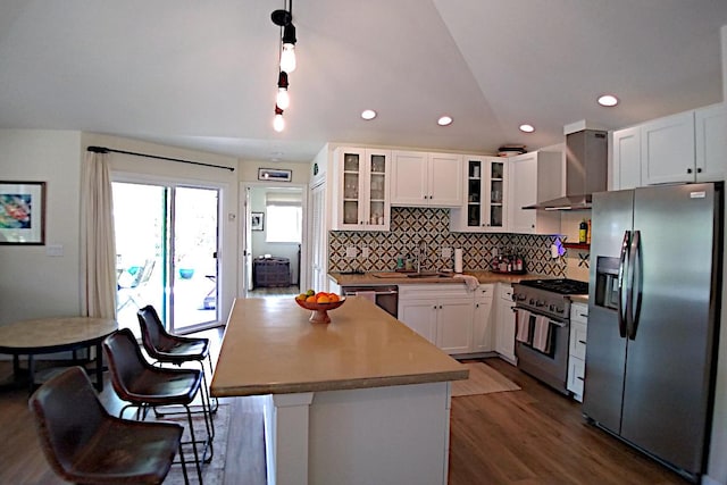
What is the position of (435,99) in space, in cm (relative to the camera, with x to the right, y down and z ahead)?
(69, -138, 398)

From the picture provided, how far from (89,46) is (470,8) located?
284cm

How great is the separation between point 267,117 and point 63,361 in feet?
10.5

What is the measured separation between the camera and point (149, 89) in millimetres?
3633

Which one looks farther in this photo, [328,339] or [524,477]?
[524,477]

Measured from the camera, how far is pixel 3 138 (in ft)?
13.3

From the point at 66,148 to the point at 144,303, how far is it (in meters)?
1.97

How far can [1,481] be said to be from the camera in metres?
2.29

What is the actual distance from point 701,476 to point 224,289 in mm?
5193

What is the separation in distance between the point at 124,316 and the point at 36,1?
3.44 metres

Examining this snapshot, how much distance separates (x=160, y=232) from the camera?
5.16 metres

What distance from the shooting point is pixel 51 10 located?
284cm

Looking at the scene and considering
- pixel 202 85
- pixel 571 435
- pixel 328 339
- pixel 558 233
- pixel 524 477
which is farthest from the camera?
pixel 558 233

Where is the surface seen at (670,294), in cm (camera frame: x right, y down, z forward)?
(184, 31, 248)

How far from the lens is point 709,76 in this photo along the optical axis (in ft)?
9.39

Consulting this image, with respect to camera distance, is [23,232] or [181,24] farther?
[23,232]

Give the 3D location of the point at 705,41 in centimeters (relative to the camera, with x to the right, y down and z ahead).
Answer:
(215, -126, 259)

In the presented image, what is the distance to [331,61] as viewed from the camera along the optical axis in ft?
11.4

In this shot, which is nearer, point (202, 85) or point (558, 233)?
point (202, 85)

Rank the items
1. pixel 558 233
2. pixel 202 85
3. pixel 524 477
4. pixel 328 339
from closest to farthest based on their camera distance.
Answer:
pixel 328 339 → pixel 524 477 → pixel 202 85 → pixel 558 233

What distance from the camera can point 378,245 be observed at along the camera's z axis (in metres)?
4.92

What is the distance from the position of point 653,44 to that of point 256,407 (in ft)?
12.7

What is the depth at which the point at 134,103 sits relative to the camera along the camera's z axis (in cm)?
383
